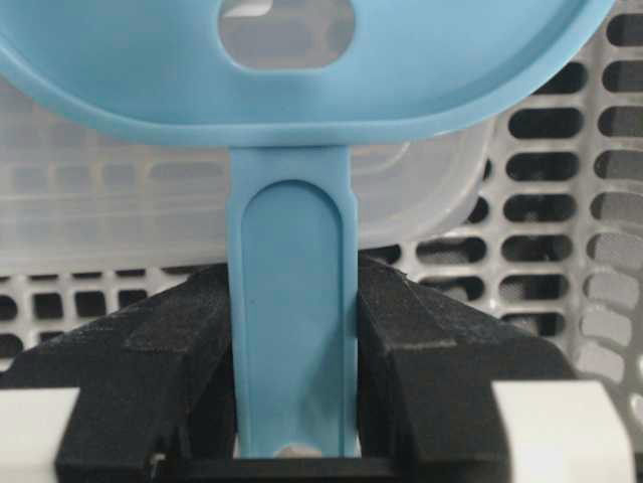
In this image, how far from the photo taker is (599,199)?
0.207 m

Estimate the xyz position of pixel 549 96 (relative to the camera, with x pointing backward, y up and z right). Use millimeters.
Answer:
(-198, 44, 74)

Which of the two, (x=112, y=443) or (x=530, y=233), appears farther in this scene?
(x=530, y=233)

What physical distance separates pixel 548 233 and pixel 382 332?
126 mm

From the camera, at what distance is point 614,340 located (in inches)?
8.49

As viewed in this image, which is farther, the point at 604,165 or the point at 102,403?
the point at 604,165

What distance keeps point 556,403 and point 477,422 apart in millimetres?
12

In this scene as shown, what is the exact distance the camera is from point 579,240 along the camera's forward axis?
21.0cm

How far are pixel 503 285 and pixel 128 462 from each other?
0.161 metres

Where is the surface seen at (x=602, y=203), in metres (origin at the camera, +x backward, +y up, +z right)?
(-0.208, 0.011, 0.095)

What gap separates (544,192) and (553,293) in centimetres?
3.5

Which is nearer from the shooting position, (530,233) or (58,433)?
(58,433)

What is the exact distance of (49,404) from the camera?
88 millimetres

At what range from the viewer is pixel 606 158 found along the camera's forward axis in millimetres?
204

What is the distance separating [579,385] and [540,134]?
0.423ft

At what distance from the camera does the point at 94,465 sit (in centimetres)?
8.4

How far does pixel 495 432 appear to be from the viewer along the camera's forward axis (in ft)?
0.291

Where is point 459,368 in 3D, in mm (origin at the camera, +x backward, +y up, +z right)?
(-96, -20, 22)

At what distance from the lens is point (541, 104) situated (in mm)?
199

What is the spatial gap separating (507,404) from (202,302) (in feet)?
0.191

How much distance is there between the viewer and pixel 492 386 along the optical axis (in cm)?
9.1
